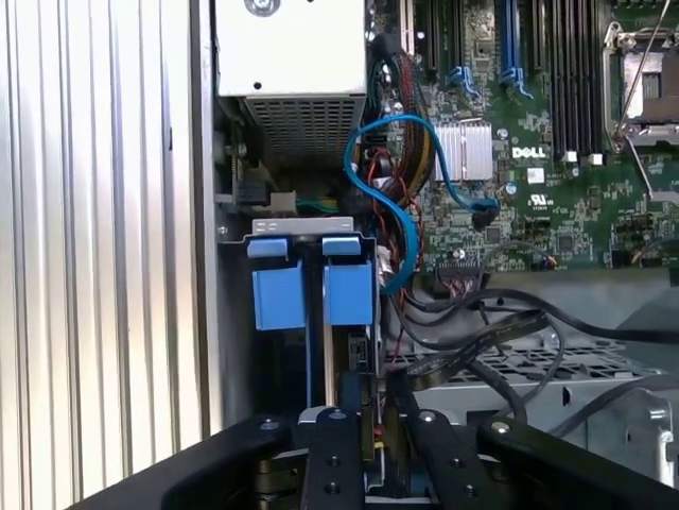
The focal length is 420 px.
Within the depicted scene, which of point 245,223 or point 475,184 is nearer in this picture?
point 245,223

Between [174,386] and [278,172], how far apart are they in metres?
0.185

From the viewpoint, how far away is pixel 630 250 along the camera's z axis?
1.086ft

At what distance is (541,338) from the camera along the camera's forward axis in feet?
1.099

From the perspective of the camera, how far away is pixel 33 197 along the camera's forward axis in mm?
321

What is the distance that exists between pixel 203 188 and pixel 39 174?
23.6 centimetres

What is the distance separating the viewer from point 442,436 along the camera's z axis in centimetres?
9.9

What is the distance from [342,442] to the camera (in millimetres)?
99

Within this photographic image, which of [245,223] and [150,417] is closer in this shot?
[245,223]

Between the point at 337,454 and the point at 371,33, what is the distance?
1.014 feet

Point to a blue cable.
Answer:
(401, 214)

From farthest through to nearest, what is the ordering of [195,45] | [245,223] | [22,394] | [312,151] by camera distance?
[22,394], [312,151], [245,223], [195,45]

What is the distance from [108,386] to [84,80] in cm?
24.0

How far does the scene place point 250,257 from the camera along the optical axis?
0.182 metres

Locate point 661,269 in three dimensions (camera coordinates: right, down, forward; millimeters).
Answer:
(264, 7, 340)

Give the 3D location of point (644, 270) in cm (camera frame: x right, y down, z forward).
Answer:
(25.1, 0.8, 34.1)

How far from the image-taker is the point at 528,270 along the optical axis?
32.7 centimetres

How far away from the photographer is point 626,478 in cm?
8.4
